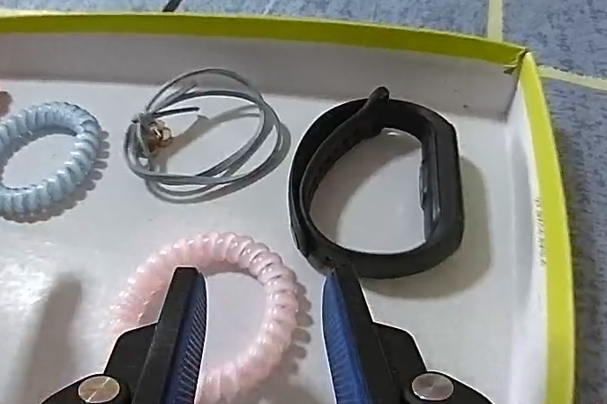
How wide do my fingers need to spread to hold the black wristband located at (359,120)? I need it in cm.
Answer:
5.2 centimeters
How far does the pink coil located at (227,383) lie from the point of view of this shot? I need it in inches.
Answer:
5.4 inches
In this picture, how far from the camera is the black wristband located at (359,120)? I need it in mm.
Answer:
179 millimeters
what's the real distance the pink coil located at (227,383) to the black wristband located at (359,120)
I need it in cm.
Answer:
9.4 centimeters
